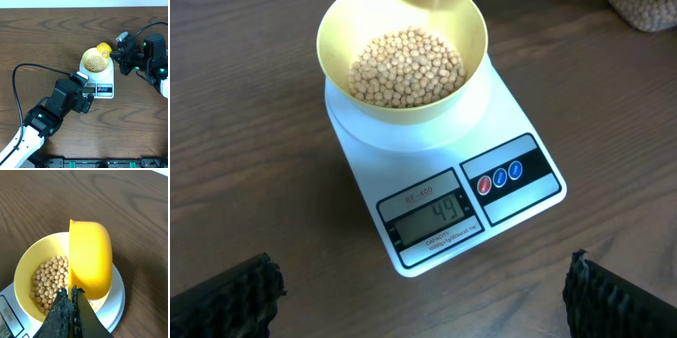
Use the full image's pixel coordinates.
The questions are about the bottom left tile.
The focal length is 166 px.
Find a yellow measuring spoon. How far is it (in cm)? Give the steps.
Location: (90, 258)
Opposite edges: (90, 221), (90, 300)
Span in pixels = 300 − 221 = 79 px
Physical span ≈ 5.7 cm
Depth = focal length × physical span / span in pixels = 166 × 5.7 / 79 = 12.0 cm
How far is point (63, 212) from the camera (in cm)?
36.4
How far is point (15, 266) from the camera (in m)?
0.311
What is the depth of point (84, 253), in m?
0.111
